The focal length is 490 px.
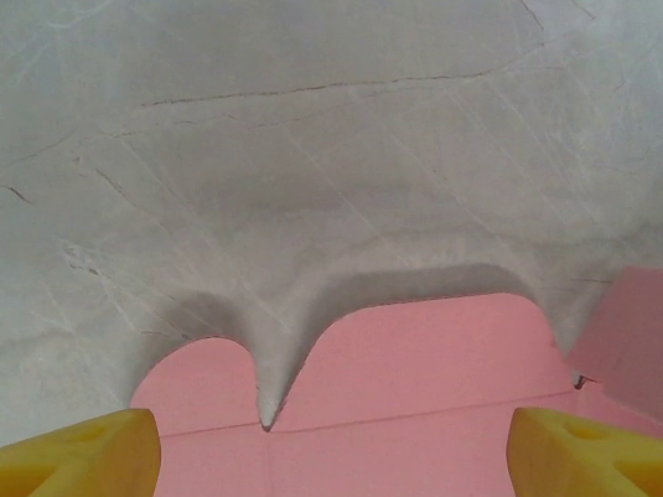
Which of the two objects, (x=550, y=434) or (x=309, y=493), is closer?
(x=550, y=434)

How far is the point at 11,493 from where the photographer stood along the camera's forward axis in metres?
0.071

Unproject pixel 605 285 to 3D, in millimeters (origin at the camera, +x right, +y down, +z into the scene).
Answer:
(89, 12, 157)

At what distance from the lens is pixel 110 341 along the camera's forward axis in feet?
0.442

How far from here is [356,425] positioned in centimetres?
14.8

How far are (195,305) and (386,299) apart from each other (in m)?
0.056

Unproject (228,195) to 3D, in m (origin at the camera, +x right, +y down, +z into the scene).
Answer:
(-0.029, -0.015, 0.136)

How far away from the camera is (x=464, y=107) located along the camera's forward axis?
14.4cm

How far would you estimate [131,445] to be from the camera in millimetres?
81

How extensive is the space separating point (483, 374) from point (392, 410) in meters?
0.031

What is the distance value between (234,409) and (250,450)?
1.4 centimetres

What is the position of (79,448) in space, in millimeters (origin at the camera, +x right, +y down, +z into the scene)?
(-39, 31, 74)

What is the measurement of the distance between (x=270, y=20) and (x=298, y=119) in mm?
28

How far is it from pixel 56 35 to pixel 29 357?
8.6 centimetres

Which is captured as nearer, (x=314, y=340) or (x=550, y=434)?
(x=550, y=434)

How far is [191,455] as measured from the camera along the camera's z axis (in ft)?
0.463

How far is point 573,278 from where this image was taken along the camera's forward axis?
0.508 ft

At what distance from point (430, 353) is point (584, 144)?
0.081 m

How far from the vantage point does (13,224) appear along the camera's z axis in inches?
5.04

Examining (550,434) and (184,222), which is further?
(184,222)

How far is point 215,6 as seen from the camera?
13.1cm
